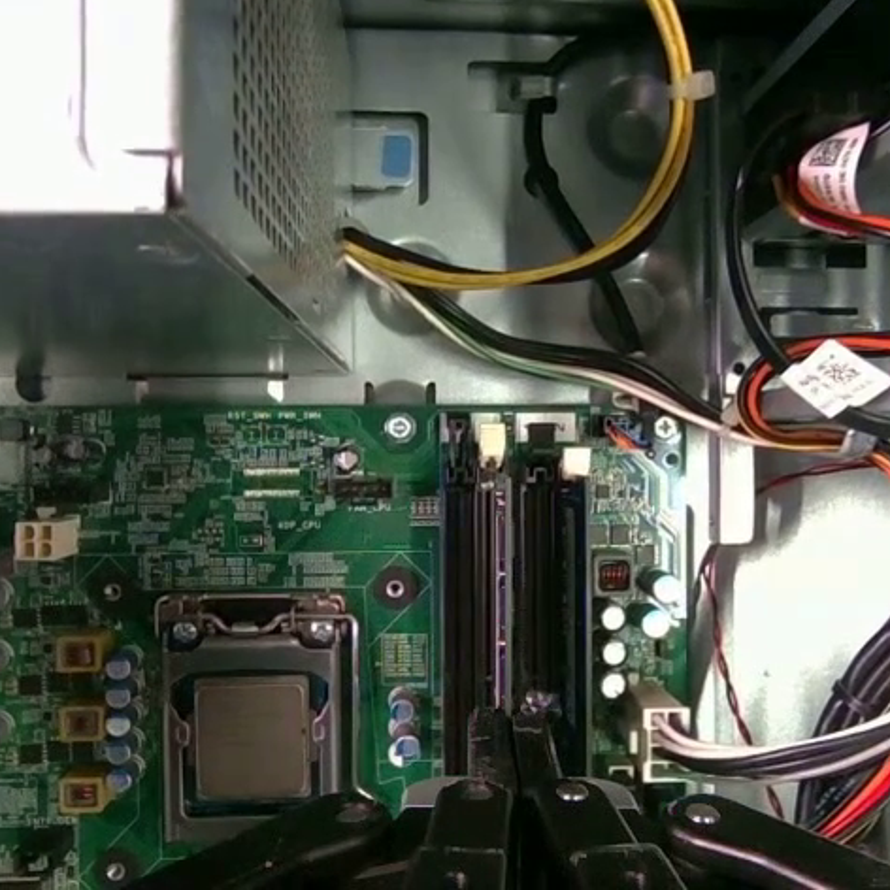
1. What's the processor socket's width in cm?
3.0 centimeters
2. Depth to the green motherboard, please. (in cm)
20.1 centimeters
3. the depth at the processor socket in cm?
19.5 centimeters
